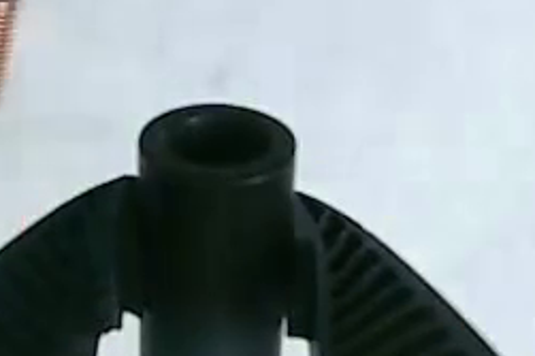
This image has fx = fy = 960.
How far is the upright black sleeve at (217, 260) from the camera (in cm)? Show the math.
Physical size ≈ 2.1 cm
Endpoints: (140, 257), (298, 264)
Apparent size = sqrt((298 - 140)^2 + (264 - 257)^2) = 158 px
Depth = focal length * physical size / apparent size = 960 * 2.1 / 158 = 12.8 cm
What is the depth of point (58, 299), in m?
0.107
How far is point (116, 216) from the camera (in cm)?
12.4
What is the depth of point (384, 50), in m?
0.253
